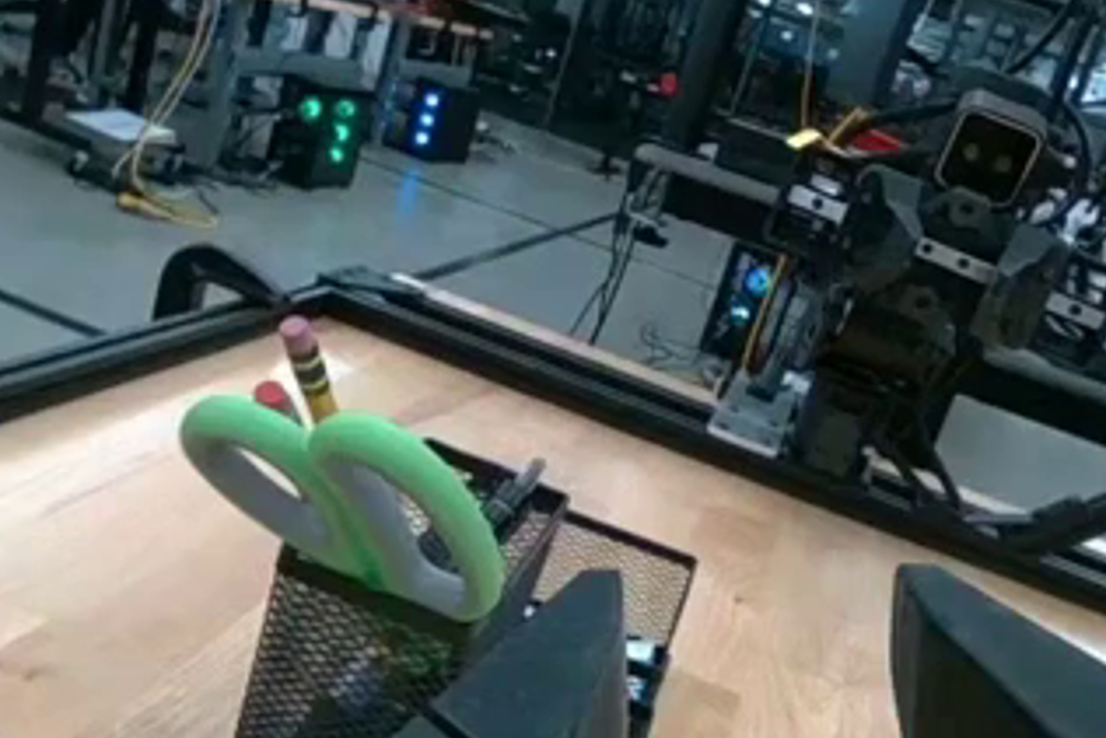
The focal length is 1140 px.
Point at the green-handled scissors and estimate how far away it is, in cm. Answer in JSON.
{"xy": [355, 463], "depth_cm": 22.1}
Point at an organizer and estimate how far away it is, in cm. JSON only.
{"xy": [355, 662], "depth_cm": 27.5}
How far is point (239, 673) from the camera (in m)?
0.387
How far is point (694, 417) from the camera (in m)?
0.797
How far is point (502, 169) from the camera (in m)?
5.290
